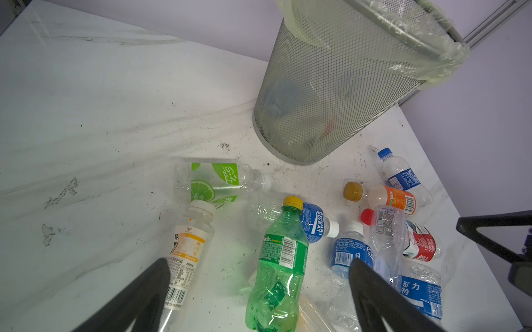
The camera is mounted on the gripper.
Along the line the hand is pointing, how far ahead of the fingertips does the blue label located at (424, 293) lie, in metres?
0.125 m
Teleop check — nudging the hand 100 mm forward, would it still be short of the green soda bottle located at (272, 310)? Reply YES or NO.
NO
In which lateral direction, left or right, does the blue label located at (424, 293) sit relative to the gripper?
Right
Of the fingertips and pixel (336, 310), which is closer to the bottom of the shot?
Pixel (336, 310)
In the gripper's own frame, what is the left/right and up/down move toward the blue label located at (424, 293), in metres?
Right 0.278 m, down 0.239 m
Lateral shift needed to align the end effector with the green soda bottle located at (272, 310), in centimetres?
Right 1.4 cm
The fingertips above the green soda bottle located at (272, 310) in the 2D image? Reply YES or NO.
YES
